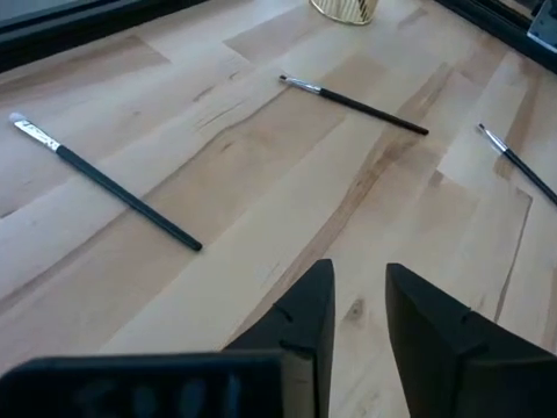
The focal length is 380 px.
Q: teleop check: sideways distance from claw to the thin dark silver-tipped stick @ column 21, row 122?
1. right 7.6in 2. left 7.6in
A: 2
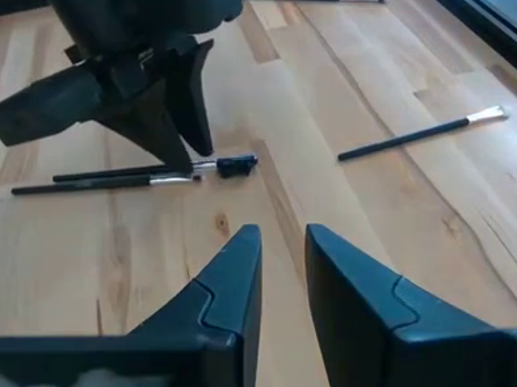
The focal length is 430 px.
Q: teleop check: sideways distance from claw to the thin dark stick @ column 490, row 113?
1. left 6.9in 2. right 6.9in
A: 2
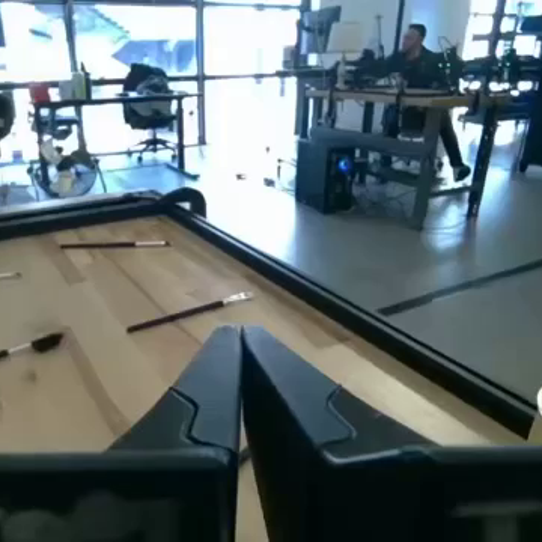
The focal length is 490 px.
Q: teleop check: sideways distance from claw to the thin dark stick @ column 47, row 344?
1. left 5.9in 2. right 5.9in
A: 1
